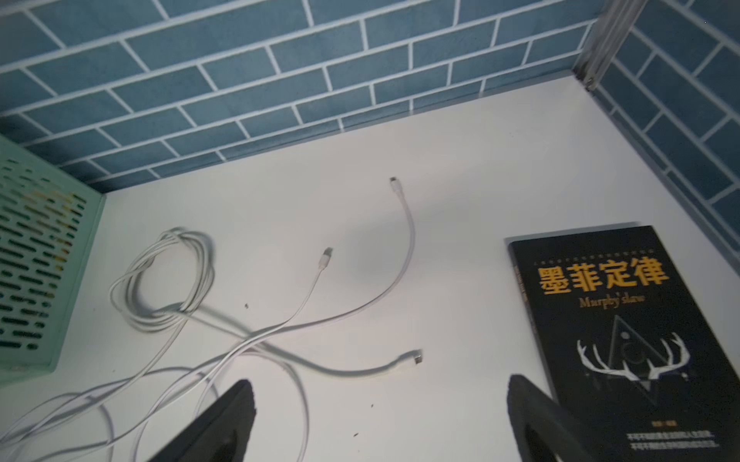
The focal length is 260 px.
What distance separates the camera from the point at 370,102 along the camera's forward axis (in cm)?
42.9

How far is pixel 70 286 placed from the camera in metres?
0.355

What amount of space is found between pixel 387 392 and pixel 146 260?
37.8cm

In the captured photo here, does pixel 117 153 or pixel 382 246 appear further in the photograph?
pixel 117 153

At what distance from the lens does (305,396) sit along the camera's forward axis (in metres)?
0.273

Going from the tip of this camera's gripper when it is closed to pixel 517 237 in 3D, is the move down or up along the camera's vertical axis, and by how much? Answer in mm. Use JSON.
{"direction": "up", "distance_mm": 52}

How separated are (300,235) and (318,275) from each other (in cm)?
6.6

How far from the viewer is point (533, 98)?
1.366ft

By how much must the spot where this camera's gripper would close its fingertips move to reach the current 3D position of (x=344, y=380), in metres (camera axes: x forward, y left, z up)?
(0.179, 0.031, -0.089)

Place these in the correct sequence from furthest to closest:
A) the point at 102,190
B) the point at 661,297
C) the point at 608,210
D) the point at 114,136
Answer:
the point at 102,190 > the point at 114,136 > the point at 608,210 > the point at 661,297

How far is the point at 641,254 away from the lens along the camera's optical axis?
282mm

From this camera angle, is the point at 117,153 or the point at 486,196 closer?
the point at 486,196

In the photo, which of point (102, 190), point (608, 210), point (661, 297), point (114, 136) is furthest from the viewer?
point (102, 190)

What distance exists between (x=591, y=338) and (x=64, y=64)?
660 millimetres

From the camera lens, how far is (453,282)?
0.998ft

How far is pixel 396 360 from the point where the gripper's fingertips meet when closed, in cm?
19.6

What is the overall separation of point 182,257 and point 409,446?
36.5 cm

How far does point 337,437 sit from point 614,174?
1.458 ft

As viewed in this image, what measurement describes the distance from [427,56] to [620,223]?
328 mm

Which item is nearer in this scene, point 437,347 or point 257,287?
point 437,347

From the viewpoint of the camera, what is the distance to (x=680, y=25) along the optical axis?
12.98 inches

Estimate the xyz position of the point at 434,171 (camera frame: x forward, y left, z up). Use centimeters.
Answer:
(38.0, -9.0, 9.1)

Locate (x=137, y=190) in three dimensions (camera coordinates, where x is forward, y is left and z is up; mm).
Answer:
(442, 402, 76)

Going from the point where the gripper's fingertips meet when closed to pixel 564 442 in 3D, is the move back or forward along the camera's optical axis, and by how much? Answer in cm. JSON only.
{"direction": "back", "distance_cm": 2.9}

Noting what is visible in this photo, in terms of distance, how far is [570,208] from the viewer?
327mm

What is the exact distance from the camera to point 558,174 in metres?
0.350

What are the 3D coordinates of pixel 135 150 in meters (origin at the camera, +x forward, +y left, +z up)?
(0.421, 0.386, 0.133)
